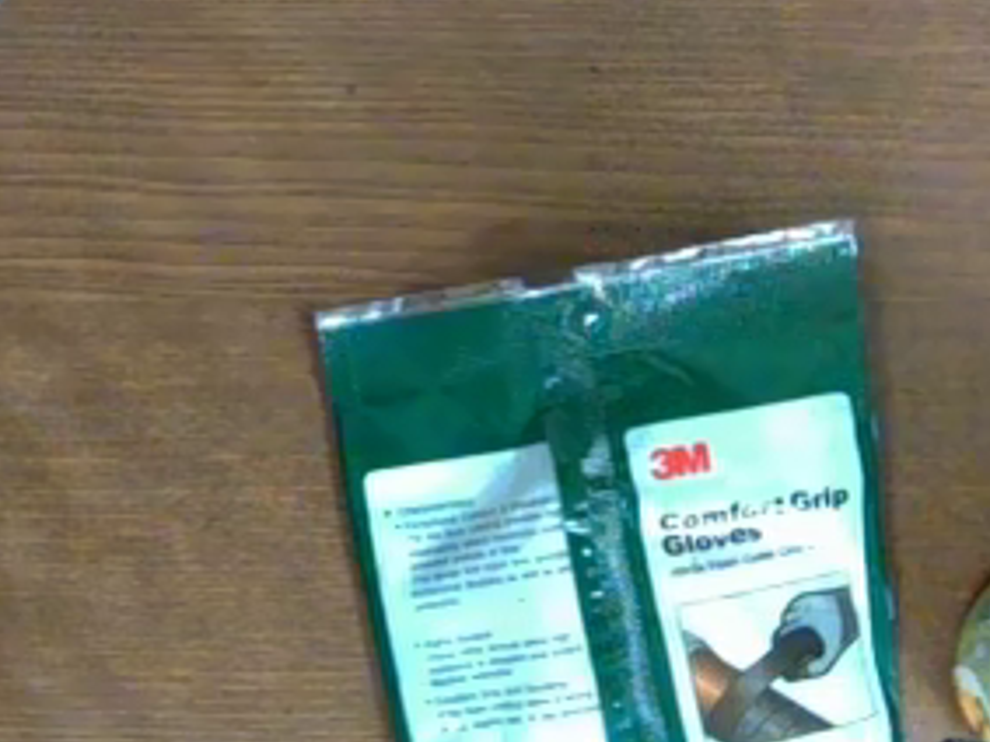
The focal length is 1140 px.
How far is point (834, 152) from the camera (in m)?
0.32
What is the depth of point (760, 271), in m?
0.30
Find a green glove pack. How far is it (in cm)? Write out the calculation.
Location: (606, 425)
Edges: (393, 687), (890, 629)
Apparent size = sqrt((890 - 393)**2 + (687 - 629)**2) = 500 px
Real size ~ 13.3 cm
Distance from the camera = focal length * real size / apparent size = 1140 * 13.3 / 500 = 30.3 cm
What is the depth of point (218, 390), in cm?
31.4
